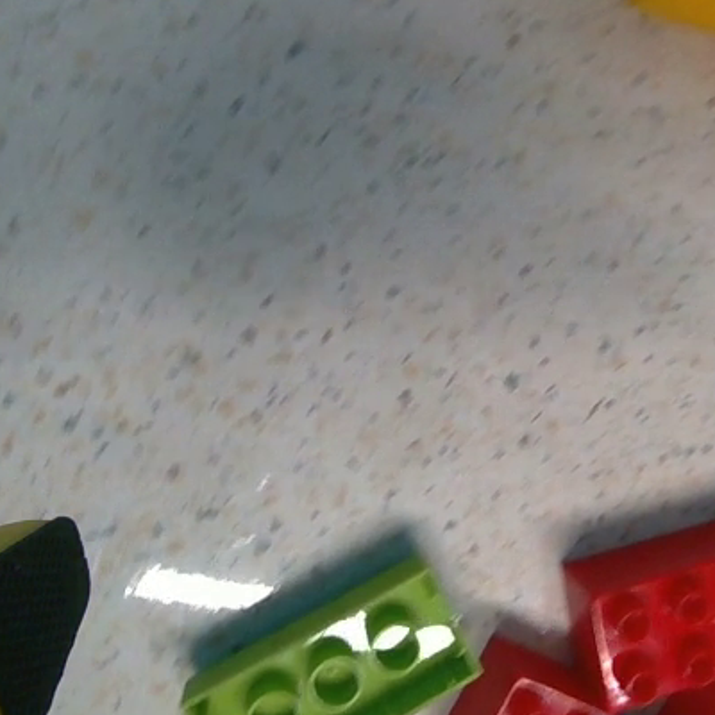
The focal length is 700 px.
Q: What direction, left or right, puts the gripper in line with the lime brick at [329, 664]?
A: Left.
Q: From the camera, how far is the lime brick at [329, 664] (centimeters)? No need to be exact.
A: Approximately 16 cm.
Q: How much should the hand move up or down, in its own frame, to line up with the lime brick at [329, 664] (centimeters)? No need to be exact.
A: Down: 7 cm.
